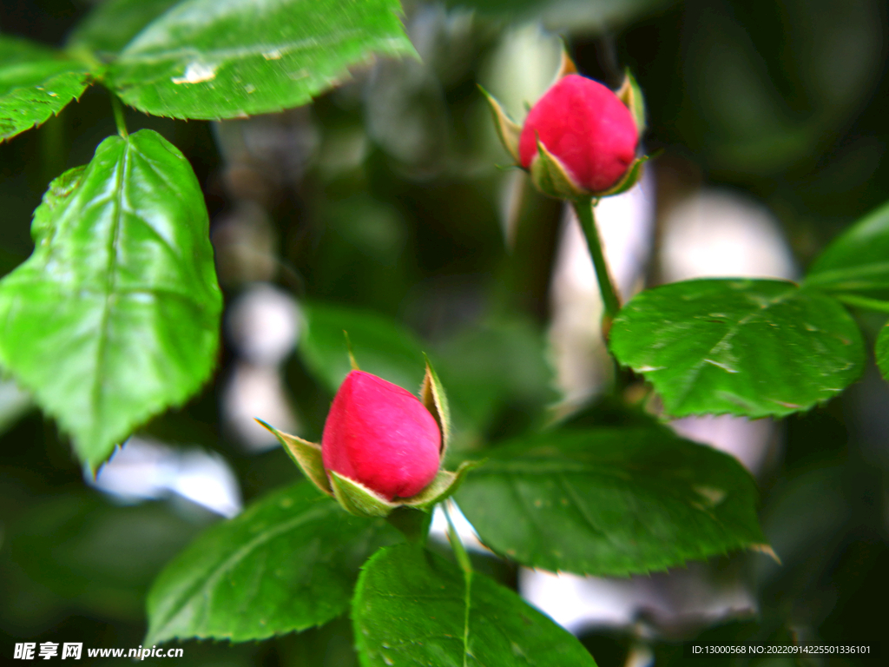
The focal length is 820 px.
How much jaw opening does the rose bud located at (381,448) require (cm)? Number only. 1.9
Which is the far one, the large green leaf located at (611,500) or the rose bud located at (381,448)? large green leaf
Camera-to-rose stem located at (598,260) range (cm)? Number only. 14.2
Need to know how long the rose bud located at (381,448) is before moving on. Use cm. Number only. 3.3
